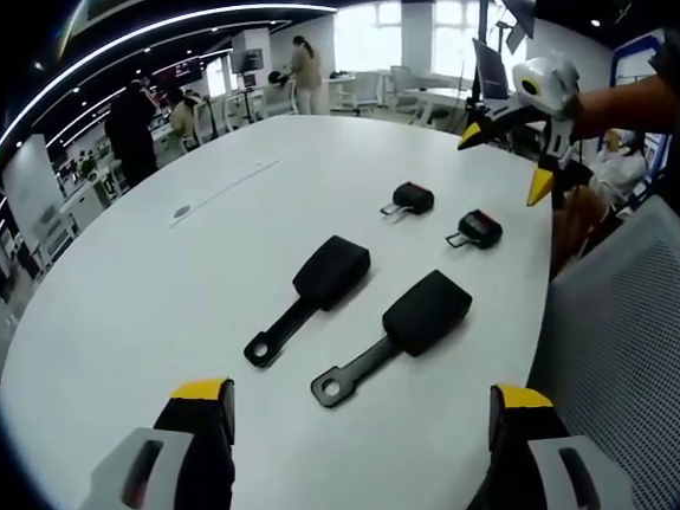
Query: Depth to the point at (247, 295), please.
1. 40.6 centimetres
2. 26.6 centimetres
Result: 2
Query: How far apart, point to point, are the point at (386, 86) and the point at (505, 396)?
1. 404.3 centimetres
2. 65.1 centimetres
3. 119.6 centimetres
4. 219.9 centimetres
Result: 1
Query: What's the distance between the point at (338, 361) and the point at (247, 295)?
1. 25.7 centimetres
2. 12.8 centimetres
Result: 2
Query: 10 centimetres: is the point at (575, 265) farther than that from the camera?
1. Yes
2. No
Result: 1
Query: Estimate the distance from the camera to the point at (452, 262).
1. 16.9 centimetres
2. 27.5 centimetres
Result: 2
